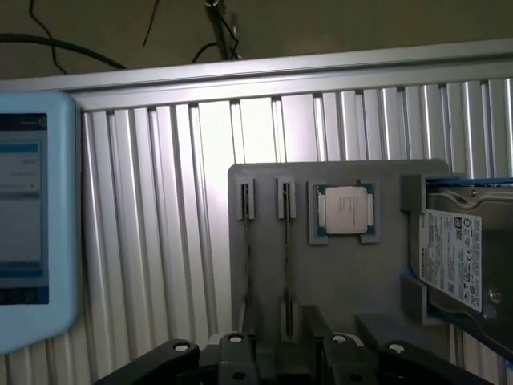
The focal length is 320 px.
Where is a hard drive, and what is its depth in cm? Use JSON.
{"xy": [461, 257], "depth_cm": 21.6}
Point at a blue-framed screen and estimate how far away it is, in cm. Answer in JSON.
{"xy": [32, 217], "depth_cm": 27.2}
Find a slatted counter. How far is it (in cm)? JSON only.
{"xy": [161, 241], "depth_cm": 30.8}
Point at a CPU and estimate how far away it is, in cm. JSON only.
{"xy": [345, 210], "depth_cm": 28.2}
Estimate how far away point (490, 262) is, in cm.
19.0
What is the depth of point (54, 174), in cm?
27.0
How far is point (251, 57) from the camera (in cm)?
117.6
